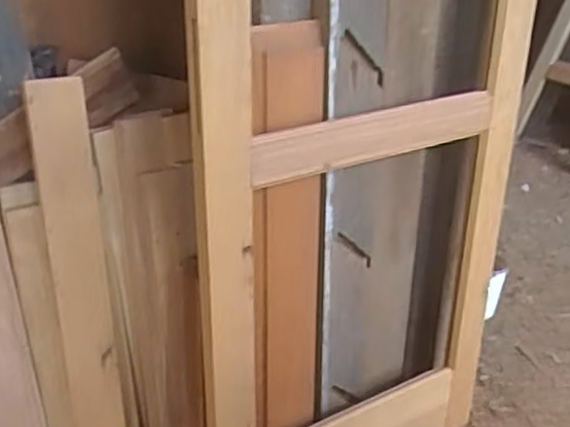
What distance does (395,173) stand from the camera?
167.0 centimetres

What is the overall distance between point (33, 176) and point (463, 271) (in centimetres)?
111.0

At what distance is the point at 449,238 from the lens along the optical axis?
5.935 ft

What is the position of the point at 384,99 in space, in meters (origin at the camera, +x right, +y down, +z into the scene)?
(0.201, -0.228, 1.497)

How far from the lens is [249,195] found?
1.219 meters

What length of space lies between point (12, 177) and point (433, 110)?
0.836 meters

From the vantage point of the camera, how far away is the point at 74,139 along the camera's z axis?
1.233 metres

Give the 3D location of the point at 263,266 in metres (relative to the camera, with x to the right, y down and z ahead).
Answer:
(-0.044, 0.107, 1.361)

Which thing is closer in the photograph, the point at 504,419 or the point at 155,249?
the point at 155,249

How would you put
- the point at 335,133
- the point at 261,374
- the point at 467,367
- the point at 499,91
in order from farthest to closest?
the point at 467,367 → the point at 499,91 → the point at 261,374 → the point at 335,133

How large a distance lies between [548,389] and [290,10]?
4.555ft

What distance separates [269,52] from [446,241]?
0.786 m

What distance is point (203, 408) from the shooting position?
57.05 inches

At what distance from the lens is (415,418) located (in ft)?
5.650

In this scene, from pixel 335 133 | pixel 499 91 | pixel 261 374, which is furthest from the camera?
pixel 499 91

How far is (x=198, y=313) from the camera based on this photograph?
4.527ft

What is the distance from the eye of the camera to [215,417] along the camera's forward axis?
1.429m

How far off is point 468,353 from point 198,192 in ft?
3.474

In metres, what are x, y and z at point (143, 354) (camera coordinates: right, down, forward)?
(-0.315, 0.313, 1.487)

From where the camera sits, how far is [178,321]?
1.426 meters

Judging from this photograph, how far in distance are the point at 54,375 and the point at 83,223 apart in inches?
12.70

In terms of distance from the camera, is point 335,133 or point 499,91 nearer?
point 335,133

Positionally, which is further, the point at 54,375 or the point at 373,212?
the point at 373,212
